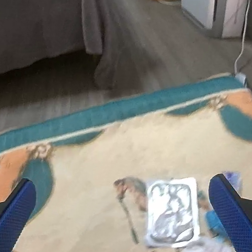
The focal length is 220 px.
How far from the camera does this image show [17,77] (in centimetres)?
89.8

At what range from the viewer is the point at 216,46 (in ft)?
3.139

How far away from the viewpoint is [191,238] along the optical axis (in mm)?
240

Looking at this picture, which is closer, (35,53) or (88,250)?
(88,250)

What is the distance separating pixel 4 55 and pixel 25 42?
0.102 metres

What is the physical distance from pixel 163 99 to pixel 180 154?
0.373 ft

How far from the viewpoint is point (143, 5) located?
1.381m

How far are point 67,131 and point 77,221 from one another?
0.501 feet

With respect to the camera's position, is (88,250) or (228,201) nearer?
(228,201)

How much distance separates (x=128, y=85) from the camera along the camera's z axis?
0.801 meters

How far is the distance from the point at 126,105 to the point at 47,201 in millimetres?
208

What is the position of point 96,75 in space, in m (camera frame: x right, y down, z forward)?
(-0.107, -0.181, 0.775)

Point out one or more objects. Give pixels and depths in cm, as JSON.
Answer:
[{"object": "rug", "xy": [87, 168], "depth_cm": 32.5}, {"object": "silver foil wrapper", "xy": [173, 216], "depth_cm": 25.9}]

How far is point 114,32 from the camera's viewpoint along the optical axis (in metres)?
0.780

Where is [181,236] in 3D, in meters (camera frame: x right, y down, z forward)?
(0.070, 0.138, 0.243)

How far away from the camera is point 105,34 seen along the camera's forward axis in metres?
0.685

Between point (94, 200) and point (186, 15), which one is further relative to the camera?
point (186, 15)

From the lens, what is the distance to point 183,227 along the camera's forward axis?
24.8 centimetres
